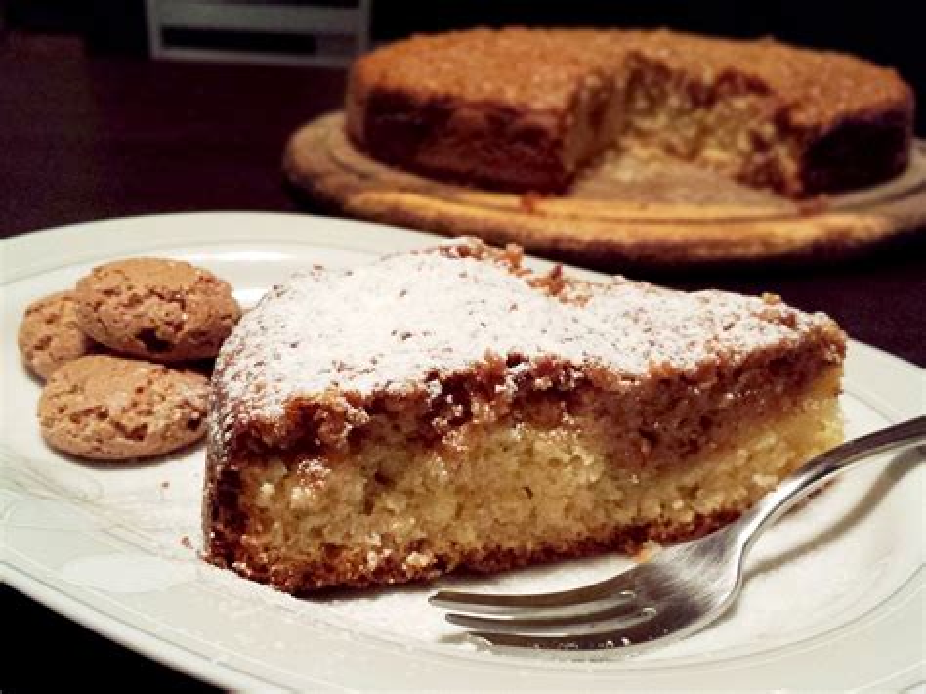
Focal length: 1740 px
(1) the depth at the cookie with cracked surface at pixel [122, 407]? Tell me briefly.
Solution: Maybe 41.2 cm.
(2) Between point [610, 554] and the cookie with cracked surface at pixel [122, 407], what's the distance? Tell me briefly.
Solution: Estimated: 12.0 cm.
(3) is point [399, 411] closer than 20 cm to the camera
Solution: no
